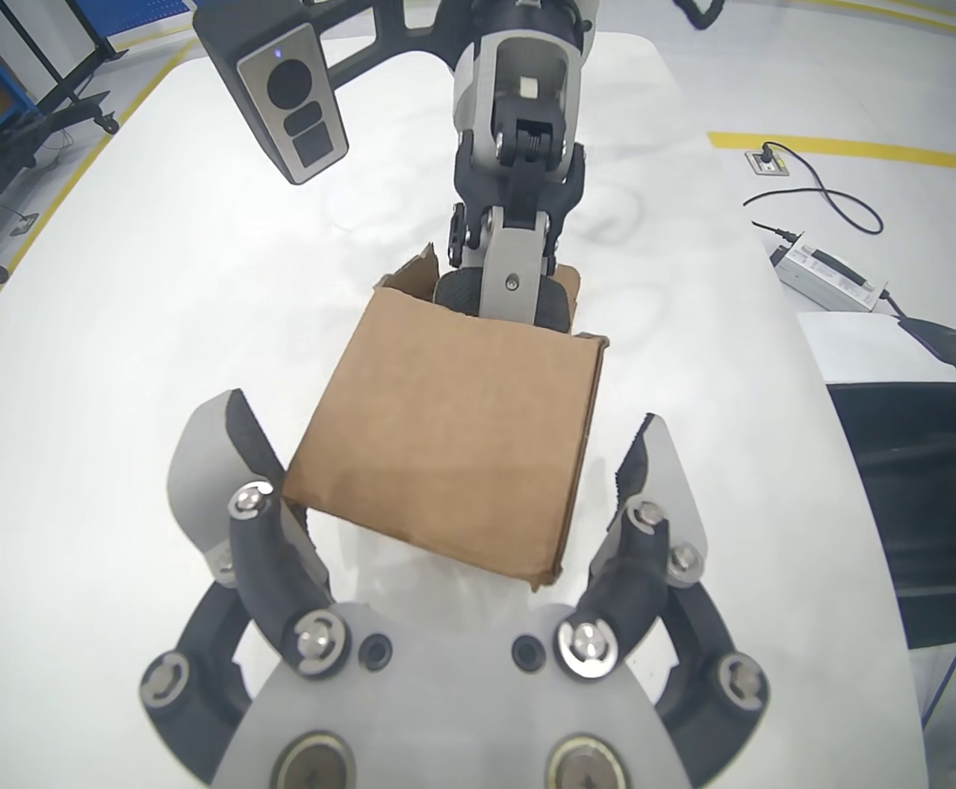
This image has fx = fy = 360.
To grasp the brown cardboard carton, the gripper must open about 8.3 cm.
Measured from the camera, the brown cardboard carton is 10.9 cm away.
